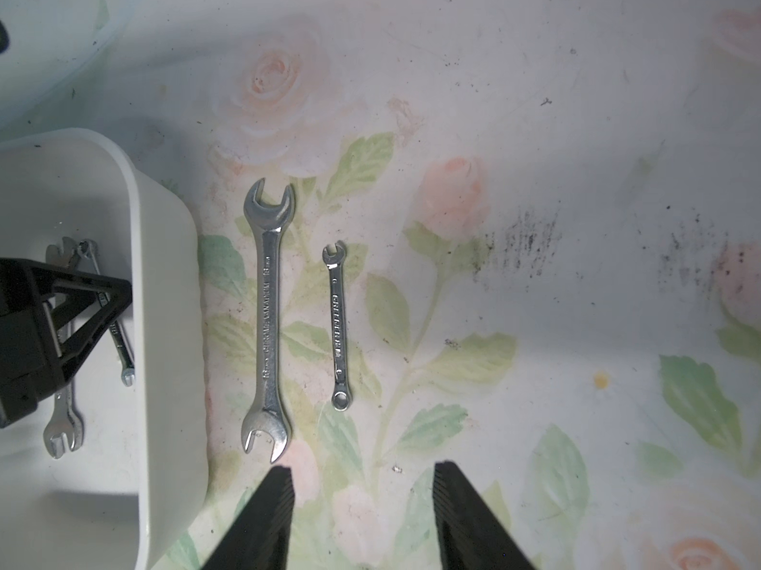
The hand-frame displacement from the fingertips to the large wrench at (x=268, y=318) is 2.3 inches left, 1.0 inches down and 4.9 inches forward.
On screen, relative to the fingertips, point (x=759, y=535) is lower.
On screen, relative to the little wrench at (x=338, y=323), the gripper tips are lower.
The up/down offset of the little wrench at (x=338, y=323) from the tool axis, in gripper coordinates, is 1.0 inches down.
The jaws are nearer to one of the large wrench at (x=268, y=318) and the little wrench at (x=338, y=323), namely the little wrench.
